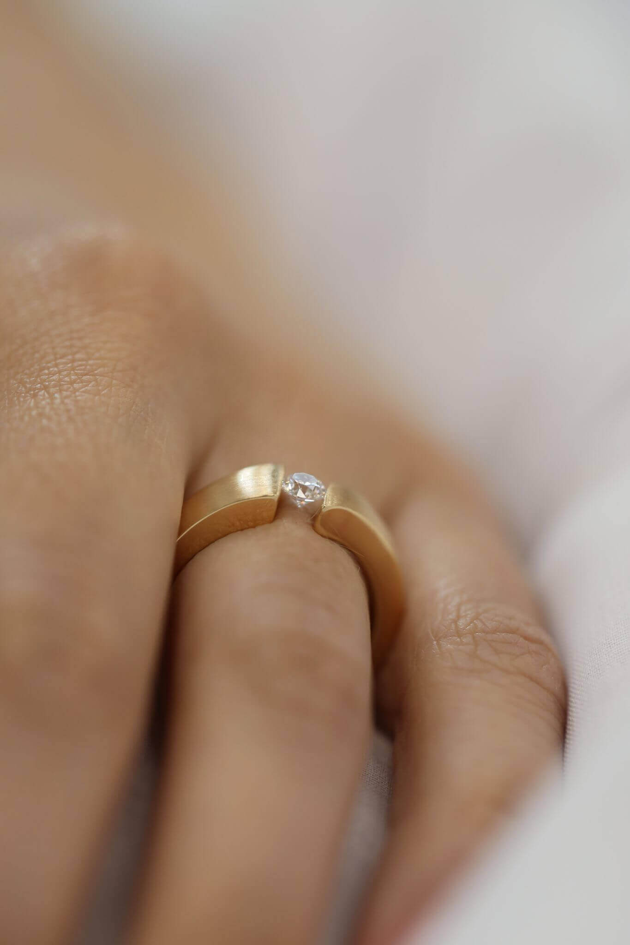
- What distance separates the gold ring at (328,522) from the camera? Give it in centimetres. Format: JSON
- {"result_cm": 11.1}
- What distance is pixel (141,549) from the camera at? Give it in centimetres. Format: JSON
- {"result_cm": 9.9}
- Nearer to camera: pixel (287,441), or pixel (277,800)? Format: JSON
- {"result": "pixel (277,800)"}
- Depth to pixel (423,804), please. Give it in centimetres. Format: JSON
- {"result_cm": 10.0}
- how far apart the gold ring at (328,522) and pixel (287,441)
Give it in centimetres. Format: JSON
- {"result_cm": 1.5}
